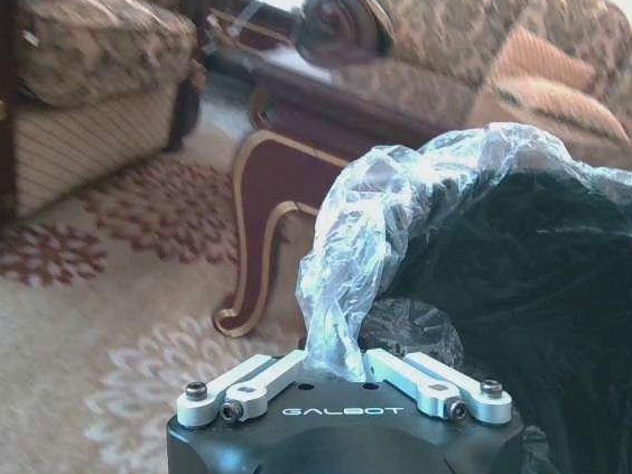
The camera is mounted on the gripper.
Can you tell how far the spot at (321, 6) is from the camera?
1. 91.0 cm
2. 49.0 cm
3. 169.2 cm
3
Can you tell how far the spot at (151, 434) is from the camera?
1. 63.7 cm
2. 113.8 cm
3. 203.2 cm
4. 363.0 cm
1
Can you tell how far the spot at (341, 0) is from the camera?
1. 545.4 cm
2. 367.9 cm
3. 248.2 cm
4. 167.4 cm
4
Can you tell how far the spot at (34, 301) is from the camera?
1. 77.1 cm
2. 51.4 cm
1
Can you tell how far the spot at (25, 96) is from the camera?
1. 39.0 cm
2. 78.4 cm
2
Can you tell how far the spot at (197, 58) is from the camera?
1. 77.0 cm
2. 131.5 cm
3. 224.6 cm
2
